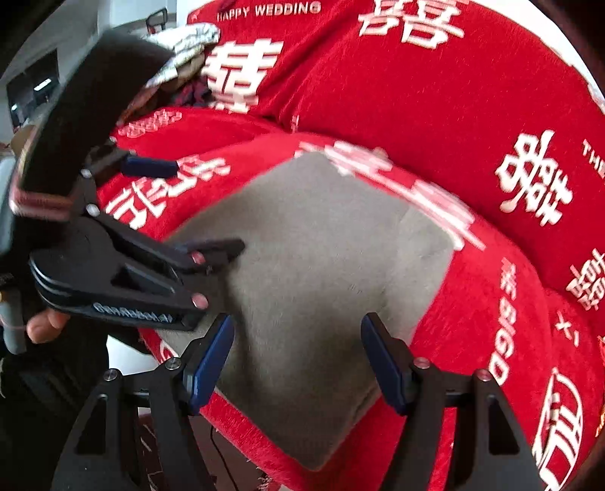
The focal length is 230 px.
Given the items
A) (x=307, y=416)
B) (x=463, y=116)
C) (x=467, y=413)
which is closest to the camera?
(x=467, y=413)

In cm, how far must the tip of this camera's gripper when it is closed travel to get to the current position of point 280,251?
5.1

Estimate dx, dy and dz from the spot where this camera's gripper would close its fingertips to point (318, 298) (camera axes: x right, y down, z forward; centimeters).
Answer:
(1.2, -1.2, 0.7)

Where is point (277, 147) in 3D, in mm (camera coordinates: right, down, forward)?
(-36, -211, 408)

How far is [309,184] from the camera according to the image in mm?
224

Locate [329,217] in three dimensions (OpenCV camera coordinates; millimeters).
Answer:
(27, -33, 190)

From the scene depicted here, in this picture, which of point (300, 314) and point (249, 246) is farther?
point (249, 246)

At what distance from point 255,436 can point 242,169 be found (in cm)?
33.5

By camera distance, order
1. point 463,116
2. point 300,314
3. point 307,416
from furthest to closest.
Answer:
1. point 463,116
2. point 300,314
3. point 307,416

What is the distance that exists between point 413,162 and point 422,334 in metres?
0.379

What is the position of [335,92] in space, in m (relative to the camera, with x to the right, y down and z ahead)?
(0.087, -0.371, 0.422)

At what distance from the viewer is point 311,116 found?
499mm

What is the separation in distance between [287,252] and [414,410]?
12.2 cm

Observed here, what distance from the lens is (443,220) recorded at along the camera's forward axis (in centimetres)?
30.7

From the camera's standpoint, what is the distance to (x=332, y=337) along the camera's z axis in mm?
123

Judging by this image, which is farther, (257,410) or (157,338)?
(157,338)

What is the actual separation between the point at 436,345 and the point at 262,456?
0.583 ft

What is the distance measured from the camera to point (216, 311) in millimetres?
131

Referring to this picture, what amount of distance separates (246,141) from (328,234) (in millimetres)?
435

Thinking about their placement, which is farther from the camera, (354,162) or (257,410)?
(354,162)

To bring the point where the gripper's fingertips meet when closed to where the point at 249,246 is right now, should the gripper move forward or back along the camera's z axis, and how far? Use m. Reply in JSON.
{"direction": "forward", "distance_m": 0.028}

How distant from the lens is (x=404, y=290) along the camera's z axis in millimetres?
141

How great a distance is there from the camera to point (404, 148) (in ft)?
1.322

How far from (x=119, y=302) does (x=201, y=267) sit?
0.047 meters

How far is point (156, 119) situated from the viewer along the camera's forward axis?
0.521 meters

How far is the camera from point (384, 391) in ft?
0.249

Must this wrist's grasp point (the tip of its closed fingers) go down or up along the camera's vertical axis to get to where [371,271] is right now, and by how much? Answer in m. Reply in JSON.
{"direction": "up", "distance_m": 0.027}
